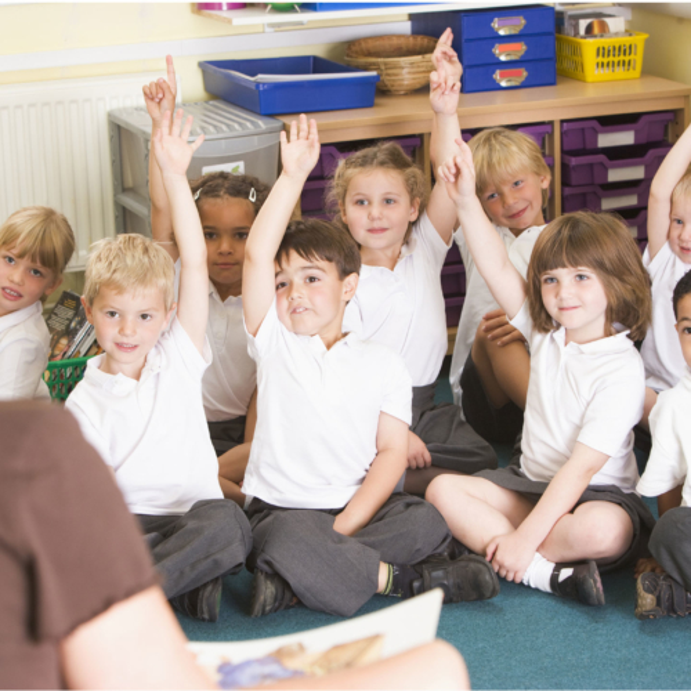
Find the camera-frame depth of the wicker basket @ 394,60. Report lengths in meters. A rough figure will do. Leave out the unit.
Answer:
3.36
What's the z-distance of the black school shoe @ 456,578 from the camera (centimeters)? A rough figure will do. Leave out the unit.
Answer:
249
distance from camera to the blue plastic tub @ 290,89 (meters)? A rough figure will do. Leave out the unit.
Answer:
3.20
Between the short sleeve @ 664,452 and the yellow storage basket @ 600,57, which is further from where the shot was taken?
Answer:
yellow storage basket
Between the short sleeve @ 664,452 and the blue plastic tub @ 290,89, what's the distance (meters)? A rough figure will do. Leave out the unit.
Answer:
1.24
